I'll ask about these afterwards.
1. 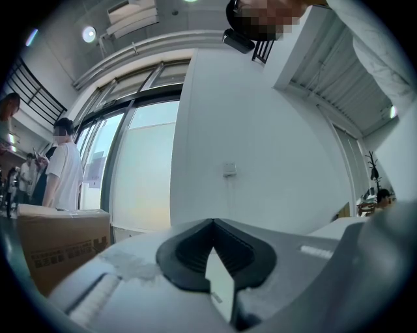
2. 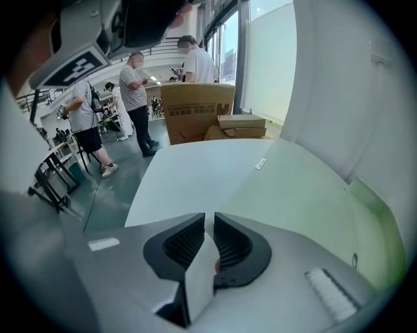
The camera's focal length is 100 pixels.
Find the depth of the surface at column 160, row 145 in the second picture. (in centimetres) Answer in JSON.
{"answer_cm": 189.0}
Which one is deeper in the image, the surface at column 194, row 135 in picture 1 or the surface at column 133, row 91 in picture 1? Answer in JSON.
{"answer": "surface at column 133, row 91 in picture 1"}
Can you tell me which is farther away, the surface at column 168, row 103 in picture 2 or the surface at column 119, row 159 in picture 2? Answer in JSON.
{"answer": "surface at column 119, row 159 in picture 2"}
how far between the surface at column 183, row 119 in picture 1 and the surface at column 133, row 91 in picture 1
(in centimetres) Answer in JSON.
{"answer_cm": 188.9}
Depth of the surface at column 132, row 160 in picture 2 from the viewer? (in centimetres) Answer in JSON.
{"answer_cm": 148.0}
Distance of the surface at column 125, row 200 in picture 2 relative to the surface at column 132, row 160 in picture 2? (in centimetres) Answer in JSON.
{"answer_cm": 86.0}
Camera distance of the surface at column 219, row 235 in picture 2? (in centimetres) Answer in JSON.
{"answer_cm": 9.1}
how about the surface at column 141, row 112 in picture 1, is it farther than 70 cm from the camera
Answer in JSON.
{"answer": true}
